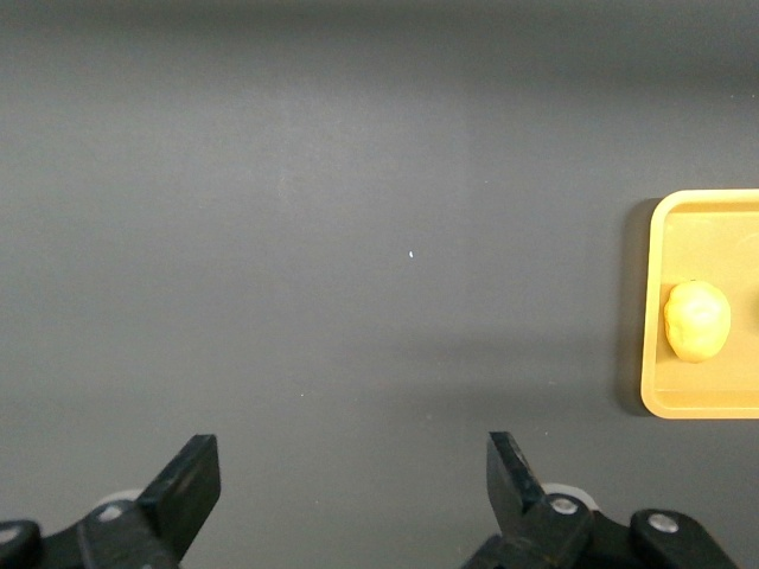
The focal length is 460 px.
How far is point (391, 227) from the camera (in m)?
0.544
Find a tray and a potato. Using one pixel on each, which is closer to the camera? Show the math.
Tray: at (664, 397), depth ~ 54.4 cm
Potato: at (696, 319), depth ~ 49.3 cm
Depths: 49.3 < 54.4
Answer: potato
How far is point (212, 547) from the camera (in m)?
0.603
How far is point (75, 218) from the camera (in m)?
0.554
